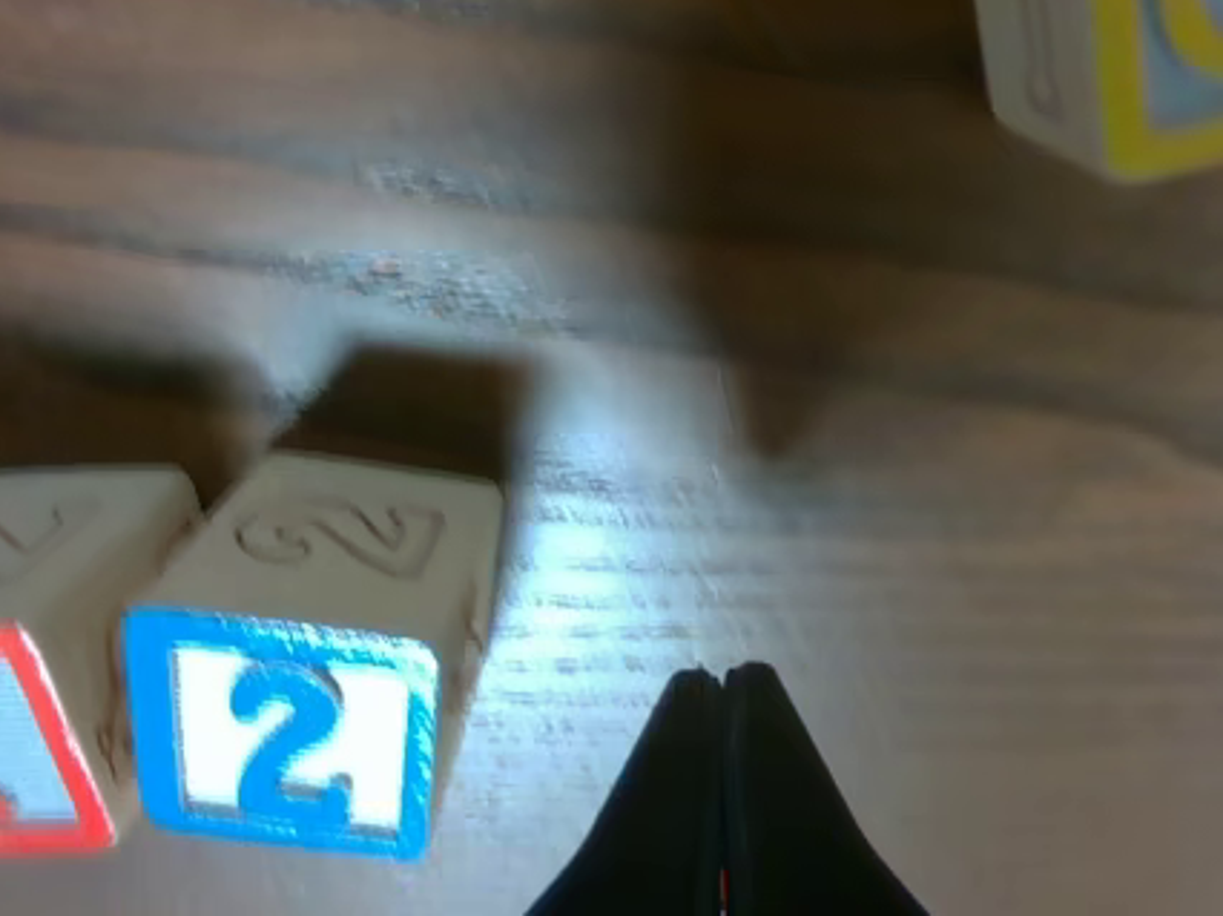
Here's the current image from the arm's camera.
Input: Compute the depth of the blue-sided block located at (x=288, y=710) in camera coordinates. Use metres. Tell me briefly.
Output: About 0.088m.
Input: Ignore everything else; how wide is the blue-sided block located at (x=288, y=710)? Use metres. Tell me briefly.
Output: Around 0.029m, I'd say.
